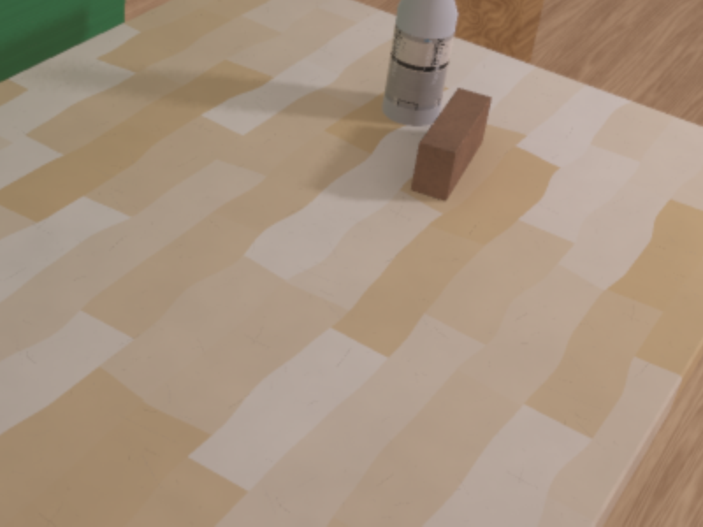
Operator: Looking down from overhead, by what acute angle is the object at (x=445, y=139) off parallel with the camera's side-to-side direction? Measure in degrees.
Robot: About 69 degrees.
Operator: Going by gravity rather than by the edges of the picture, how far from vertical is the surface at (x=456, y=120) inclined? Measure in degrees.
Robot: About 90 degrees.
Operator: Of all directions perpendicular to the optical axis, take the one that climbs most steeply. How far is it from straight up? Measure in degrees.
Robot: About 37 degrees.
